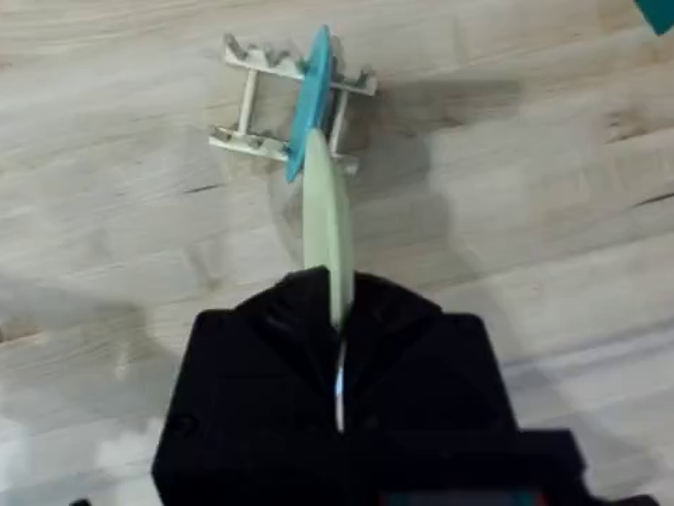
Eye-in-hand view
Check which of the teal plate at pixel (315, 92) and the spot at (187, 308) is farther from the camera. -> The more distant is the spot at (187, 308).
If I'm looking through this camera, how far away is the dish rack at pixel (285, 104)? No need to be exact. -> 43 cm, roughly.
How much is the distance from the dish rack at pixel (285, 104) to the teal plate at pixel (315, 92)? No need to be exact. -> Approximately 10 cm.
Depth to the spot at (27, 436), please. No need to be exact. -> Maybe 47 cm.
